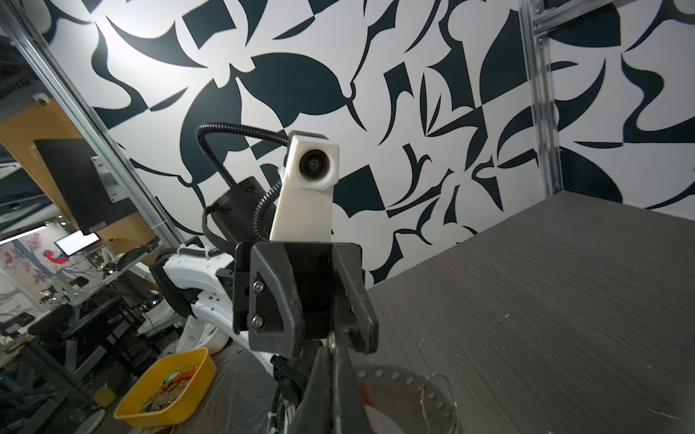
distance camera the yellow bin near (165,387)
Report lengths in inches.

27.2 inches.

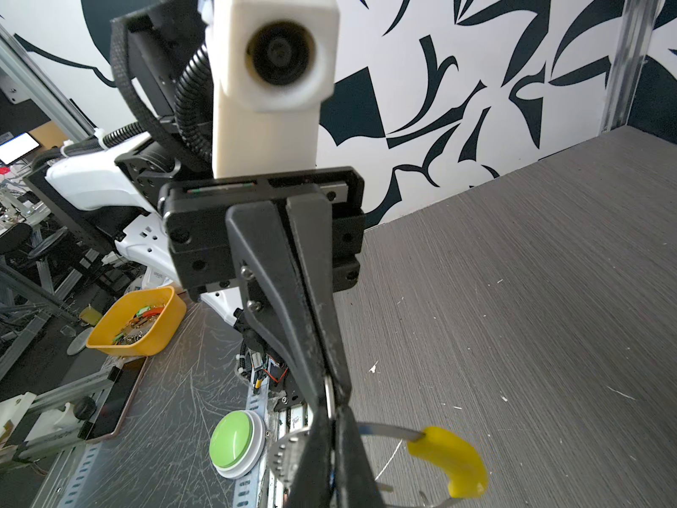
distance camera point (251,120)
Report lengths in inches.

4.6 inches.

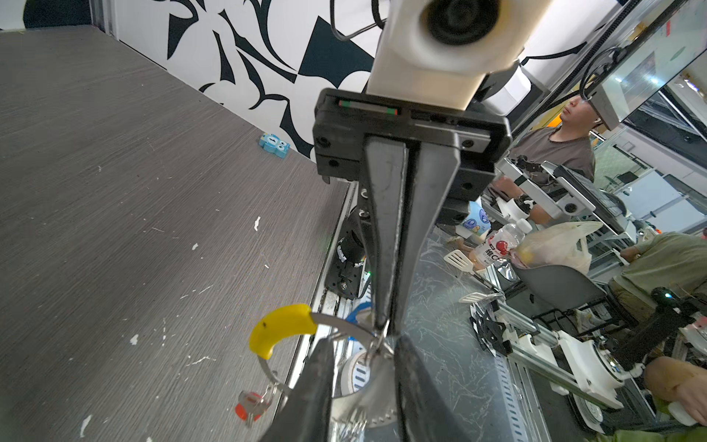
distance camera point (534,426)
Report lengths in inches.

20.6 inches.

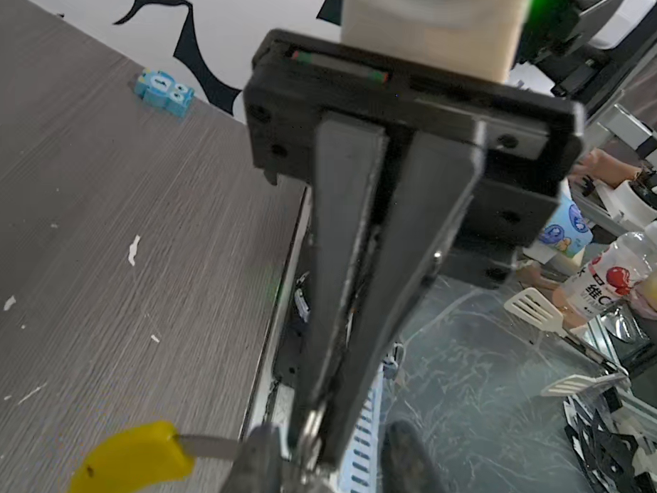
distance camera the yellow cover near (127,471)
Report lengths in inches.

5.5 inches.

